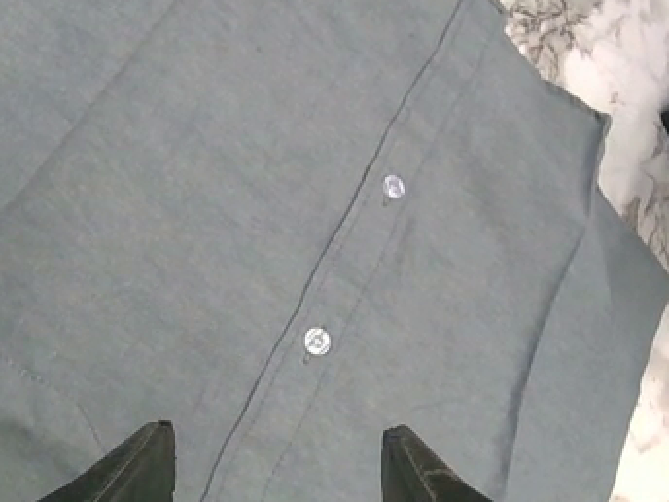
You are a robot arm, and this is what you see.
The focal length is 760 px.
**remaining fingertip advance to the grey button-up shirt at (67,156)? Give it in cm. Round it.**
Roughly 15 centimetres.

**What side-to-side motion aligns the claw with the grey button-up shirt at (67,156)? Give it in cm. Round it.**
Around 8 centimetres to the left.

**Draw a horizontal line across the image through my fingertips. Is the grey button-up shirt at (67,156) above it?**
Yes.

